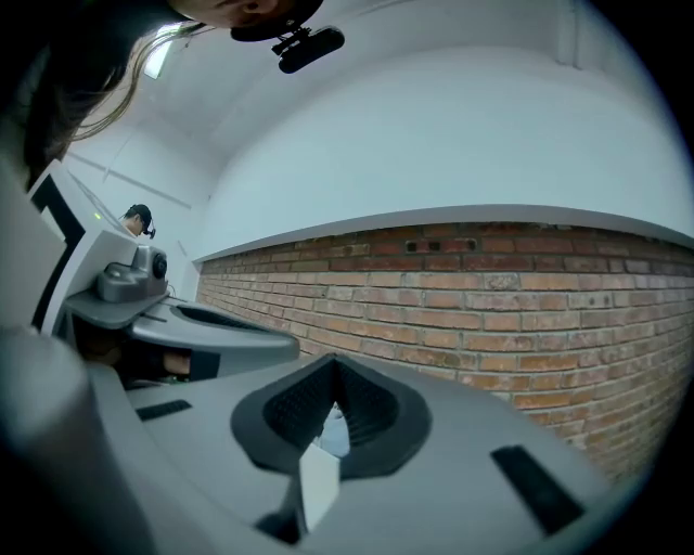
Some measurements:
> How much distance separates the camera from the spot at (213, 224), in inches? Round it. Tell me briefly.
In camera coordinates, the spot at (213, 224) has a depth of 51in.
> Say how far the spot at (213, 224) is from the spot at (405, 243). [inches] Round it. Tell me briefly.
From the spot at (213, 224) to the spot at (405, 243) it is 65in.
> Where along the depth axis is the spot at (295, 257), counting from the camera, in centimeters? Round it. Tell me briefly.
From where the picture was taken, the spot at (295, 257) is about 79cm away.
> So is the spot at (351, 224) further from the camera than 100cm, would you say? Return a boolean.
false
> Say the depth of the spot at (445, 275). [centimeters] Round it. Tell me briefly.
The estimated depth of the spot at (445, 275) from the camera is 45cm.
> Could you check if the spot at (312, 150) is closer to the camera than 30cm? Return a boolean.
false
